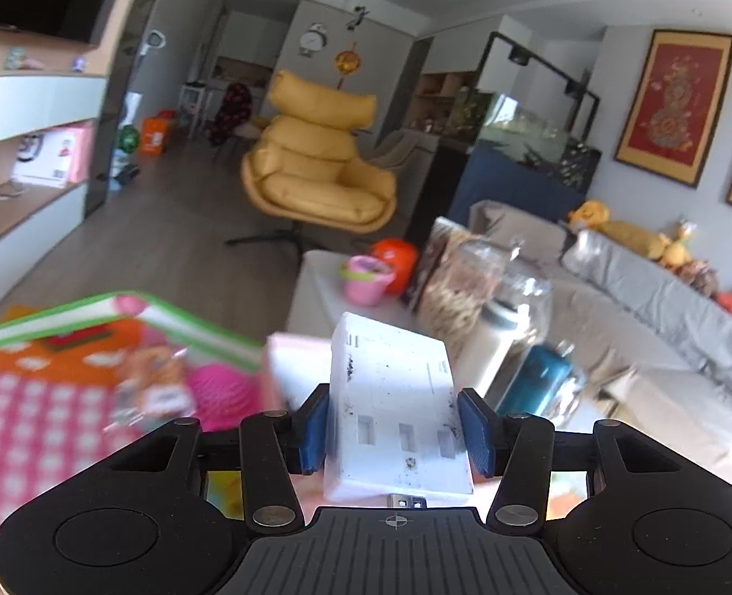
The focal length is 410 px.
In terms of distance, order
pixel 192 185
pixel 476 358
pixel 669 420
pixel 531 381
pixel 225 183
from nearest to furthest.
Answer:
pixel 531 381 < pixel 476 358 < pixel 669 420 < pixel 192 185 < pixel 225 183

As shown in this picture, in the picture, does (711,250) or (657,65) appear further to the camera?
(657,65)

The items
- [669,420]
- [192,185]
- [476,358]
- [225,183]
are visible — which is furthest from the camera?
[225,183]

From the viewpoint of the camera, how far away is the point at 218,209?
259.9cm

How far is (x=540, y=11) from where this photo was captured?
2.671 metres

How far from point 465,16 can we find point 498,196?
2954mm

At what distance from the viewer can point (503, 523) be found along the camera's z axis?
6.0 centimetres

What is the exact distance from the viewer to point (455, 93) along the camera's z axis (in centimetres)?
387.9

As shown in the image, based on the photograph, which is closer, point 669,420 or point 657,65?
point 669,420

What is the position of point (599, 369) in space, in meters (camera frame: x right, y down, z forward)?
(0.842, 0.262, 1.308)

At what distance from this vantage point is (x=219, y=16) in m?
4.614

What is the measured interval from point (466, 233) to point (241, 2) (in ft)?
19.055

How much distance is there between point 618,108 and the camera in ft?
7.256

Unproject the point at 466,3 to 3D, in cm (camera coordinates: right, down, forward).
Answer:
(101.8, -317.9, 351.4)

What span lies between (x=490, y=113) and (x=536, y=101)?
128.6cm

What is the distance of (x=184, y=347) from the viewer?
42.7cm

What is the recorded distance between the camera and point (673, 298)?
1.600m

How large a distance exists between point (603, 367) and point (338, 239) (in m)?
1.818

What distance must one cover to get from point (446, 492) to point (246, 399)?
0.294 metres

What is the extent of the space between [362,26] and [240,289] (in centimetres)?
464.3

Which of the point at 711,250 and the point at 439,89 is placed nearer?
the point at 711,250

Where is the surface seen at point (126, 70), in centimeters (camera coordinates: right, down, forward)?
(-136.1, -125.5, 175.8)

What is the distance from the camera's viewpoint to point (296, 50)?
15.674ft
